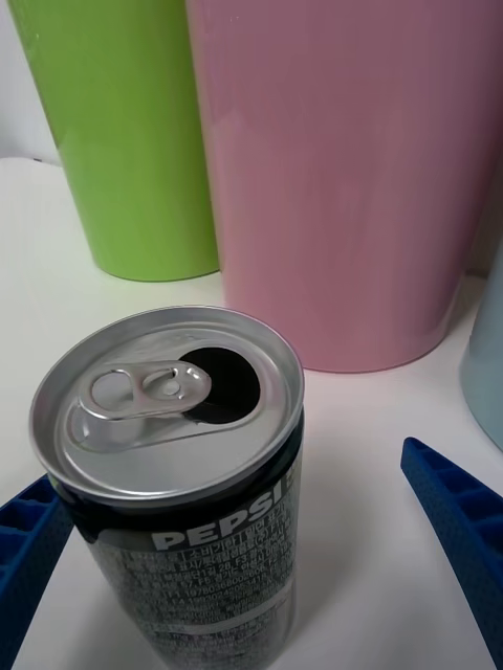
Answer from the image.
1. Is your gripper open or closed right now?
The gripper is open.
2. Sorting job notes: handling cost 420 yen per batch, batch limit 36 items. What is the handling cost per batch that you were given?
420 yen per batch
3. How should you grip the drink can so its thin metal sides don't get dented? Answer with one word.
Gently
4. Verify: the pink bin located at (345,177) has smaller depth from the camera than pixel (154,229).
Yes
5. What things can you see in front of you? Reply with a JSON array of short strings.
["opened drink can", "green container", "pink container", "light blue container", "white surface", "blue gripper fingers"]
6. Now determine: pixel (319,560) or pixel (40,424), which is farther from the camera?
Pixel (319,560)
